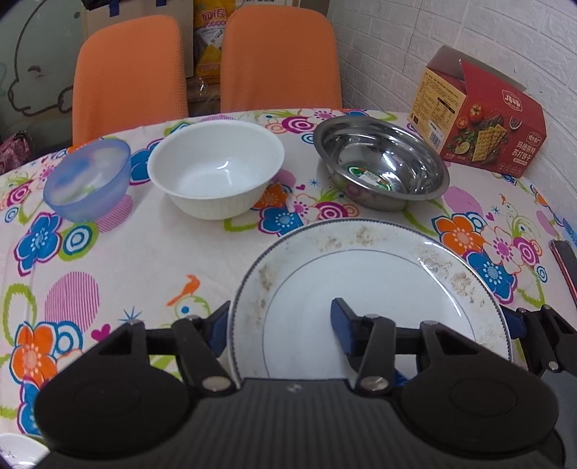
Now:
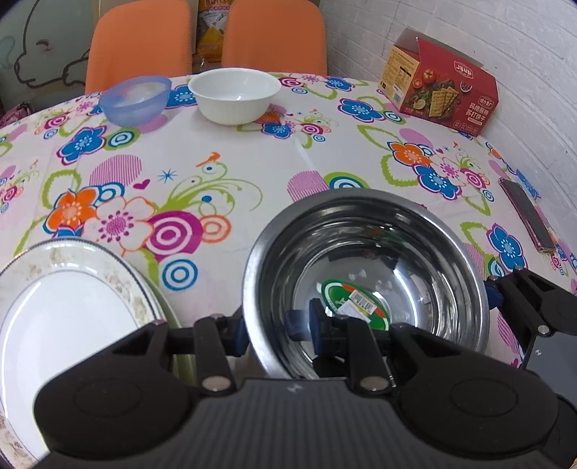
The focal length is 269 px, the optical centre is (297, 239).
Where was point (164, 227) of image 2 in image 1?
hidden
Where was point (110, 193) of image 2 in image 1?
[67, 341]
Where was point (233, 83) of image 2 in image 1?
[218, 143]
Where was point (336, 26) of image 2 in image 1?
[348, 38]
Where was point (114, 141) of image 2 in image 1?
[69, 245]
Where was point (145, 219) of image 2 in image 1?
hidden
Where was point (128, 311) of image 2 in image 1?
out of view
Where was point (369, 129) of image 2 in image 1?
hidden
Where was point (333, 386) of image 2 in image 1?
on the gripper
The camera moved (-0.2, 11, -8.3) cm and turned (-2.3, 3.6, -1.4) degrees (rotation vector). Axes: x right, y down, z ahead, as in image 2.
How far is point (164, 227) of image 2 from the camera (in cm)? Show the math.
In image 1: hidden, so can't triangulate
Estimated depth ≈ 20.0 cm
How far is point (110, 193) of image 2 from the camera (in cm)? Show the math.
In image 1: (67, 341)
Lens distortion: too large to triangulate
Estimated depth ≈ 20.8 cm
